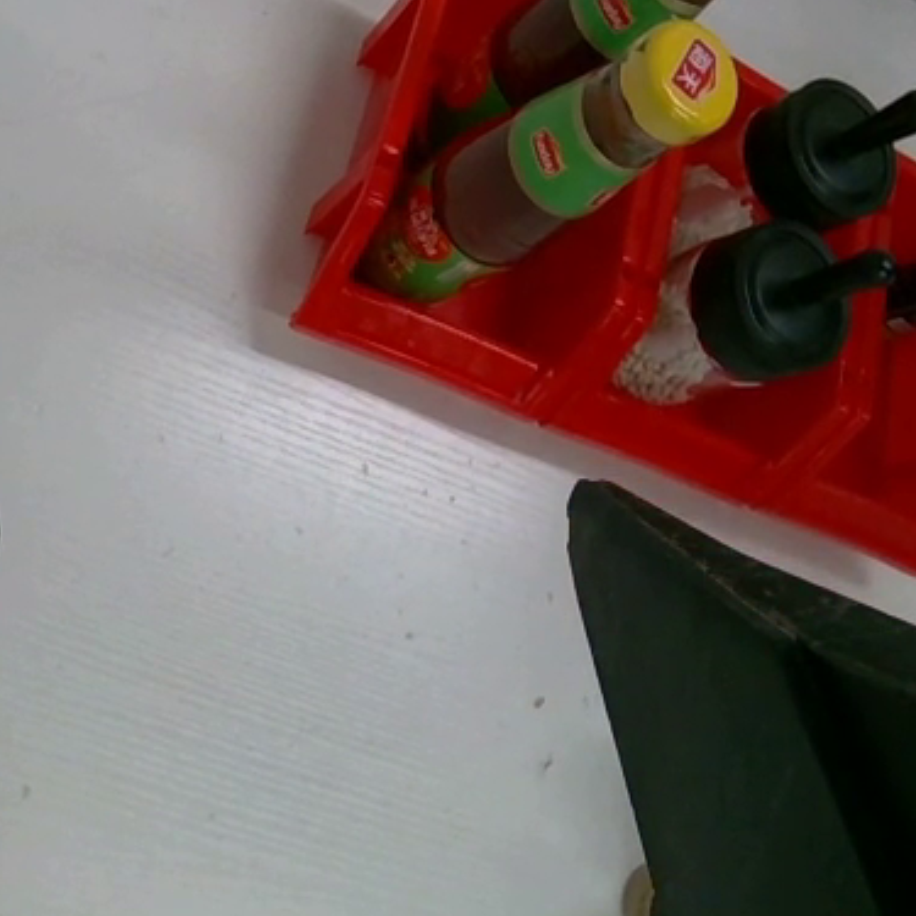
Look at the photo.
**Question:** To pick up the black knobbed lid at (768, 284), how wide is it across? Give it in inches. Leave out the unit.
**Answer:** 2.8

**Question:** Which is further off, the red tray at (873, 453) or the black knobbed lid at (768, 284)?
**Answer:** red tray

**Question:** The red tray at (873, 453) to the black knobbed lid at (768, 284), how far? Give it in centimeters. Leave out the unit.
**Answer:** 20.7

